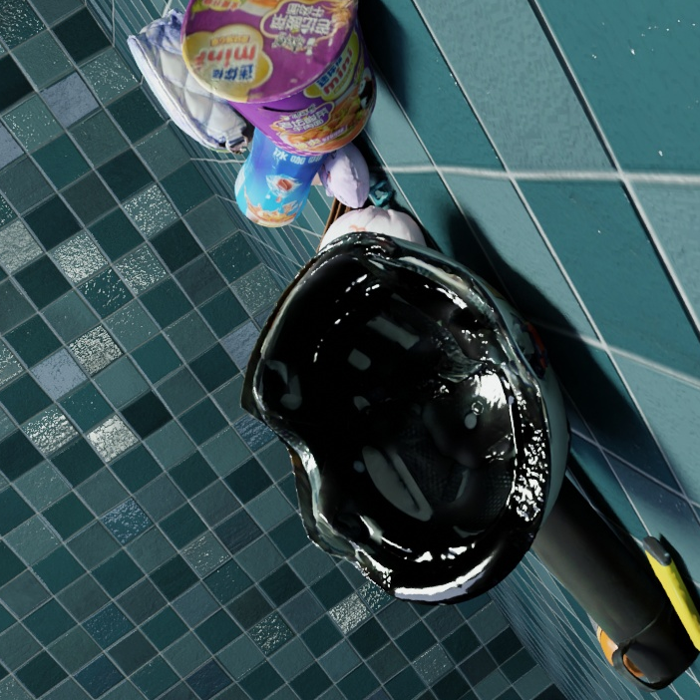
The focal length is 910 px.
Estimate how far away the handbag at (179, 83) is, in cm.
90.4
